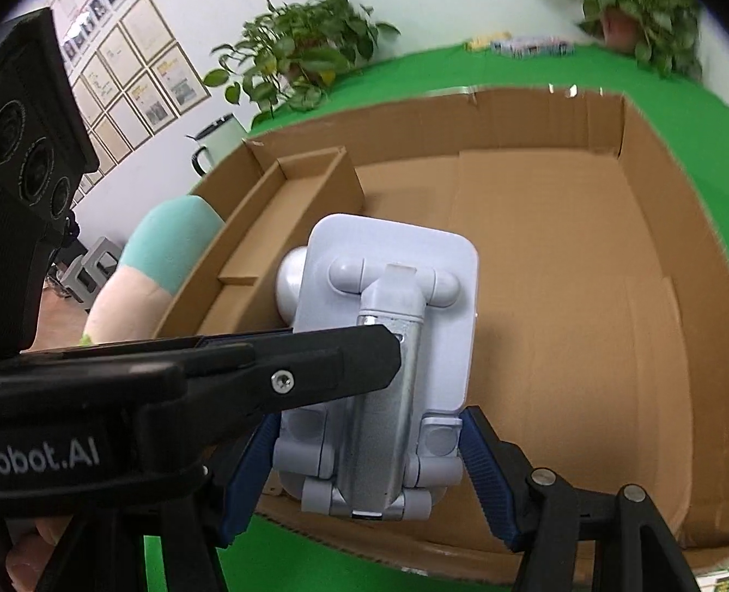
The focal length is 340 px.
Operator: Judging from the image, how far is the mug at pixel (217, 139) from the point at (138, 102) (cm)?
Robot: 126.6 cm
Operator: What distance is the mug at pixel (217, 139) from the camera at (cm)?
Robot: 45.5 cm
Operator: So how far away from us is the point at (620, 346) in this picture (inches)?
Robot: 5.7 in
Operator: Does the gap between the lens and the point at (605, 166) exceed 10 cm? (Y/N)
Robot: Y
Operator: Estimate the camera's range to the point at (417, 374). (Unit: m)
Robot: 0.108 m
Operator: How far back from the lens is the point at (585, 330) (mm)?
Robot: 159 mm
